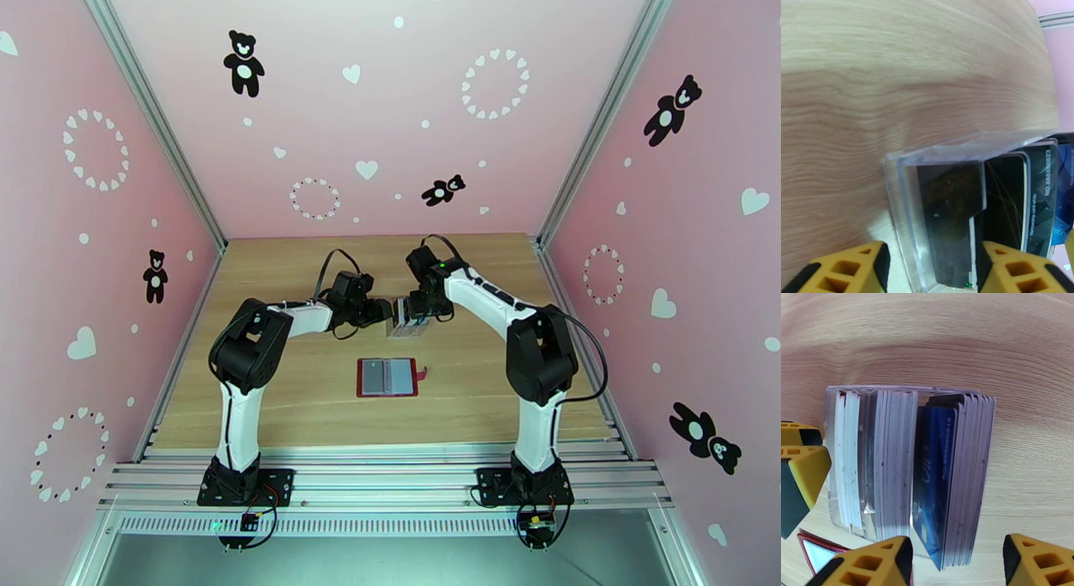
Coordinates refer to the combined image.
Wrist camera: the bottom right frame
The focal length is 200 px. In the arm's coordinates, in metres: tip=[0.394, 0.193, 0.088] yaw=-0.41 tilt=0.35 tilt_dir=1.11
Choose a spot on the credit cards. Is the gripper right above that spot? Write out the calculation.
Credit cards: pixel (932, 486)
Going straight down, the gripper lands at: (960, 545)
Offset right in the picture ≈ -0.014 m
Offset up in the picture ≈ 0.027 m
Picture right, in the arm's axes = (cos(yaw), sin(yaw)) = (cos(-0.41), sin(-0.41)) = (0.917, -0.399)
Picture up, in the arm's axes = (-sin(yaw), cos(yaw)) = (0.399, 0.917)
Move = offset right × picture right + offset up × picture up = -0.014 × (0.917, -0.399) + 0.027 × (0.399, 0.917) = (-0.002, 0.030) m
New position = tip + move = (0.394, 0.193) + (-0.002, 0.030) = (0.392, 0.223) m
Length of the move = √((-0.002)² + 0.030²) = 0.030 m
Lined up (within 0.02 m)? 0.030 ≥ 0.02, so no
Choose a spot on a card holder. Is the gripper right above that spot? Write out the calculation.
Card holder: pixel (894, 466)
Going straight down, the gripper lands at: (960, 545)
Offset right in the picture ≈ -0.032 m
Offset up in the picture ≈ 0.036 m
Picture right, in the arm's axes = (cos(yaw), sin(yaw)) = (cos(-0.41), sin(-0.41)) = (0.917, -0.399)
Picture up, in the arm's axes = (-sin(yaw), cos(yaw)) = (0.399, 0.917)
Move = offset right × picture right + offset up × picture up = -0.032 × (0.917, -0.399) + 0.036 × (0.399, 0.917) = (-0.015, 0.046) m
New position = tip + move = (0.394, 0.193) + (-0.015, 0.046) = (0.379, 0.239) m
Length of the move = √((-0.015)² + 0.046²) = 0.048 m
Lined up (within 0.02 m)? 0.048 ≥ 0.02, so no
